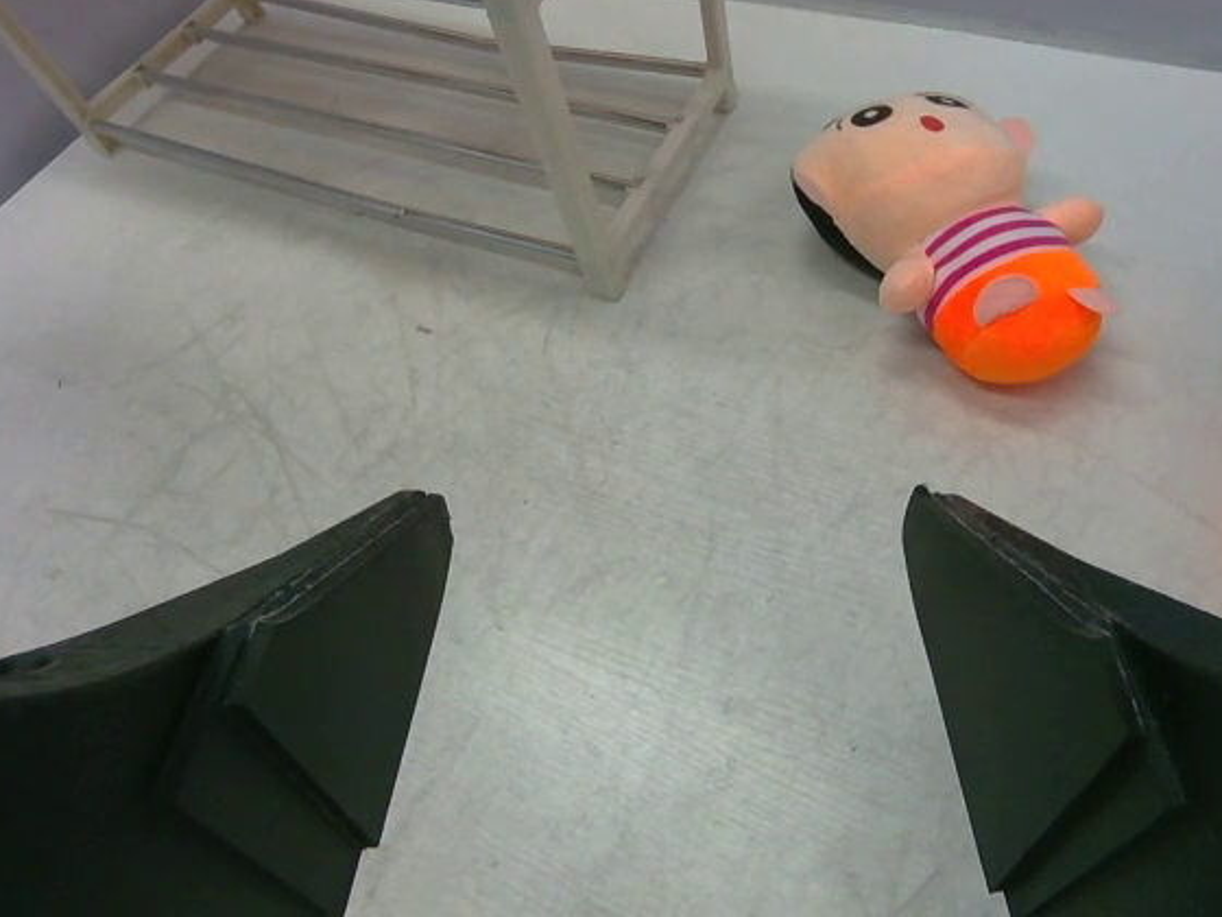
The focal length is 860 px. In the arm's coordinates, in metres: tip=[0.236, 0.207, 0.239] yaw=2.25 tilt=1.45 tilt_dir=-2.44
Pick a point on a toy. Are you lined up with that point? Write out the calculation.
Toy: pixel (911, 184)
Where the gripper would land if it went straight down: (764, 761)
Gap right in the picture ≈ 0.088 m
Gap up in the picture ≈ 0.243 m
Picture right, in the arm's axes = (cos(yaw), sin(yaw)) = (cos(2.25), sin(2.25)) = (-0.628, 0.778)
Picture up, in the arm's axes = (-sin(yaw), cos(yaw)) = (-0.778, -0.628)
Move = gap right × picture right + gap up × picture up = 0.088 × (-0.628, 0.778) + 0.243 × (-0.778, -0.628) = (-0.244, -0.084) m
New position = tip + move = (0.236, 0.207) + (-0.244, -0.084) = (-0.008, 0.123) m
Distance to move = √((-0.244)² + (-0.084)²) = 0.258 m
Lined up (within 0.02 m)? 0.258 ≥ 0.02, so no
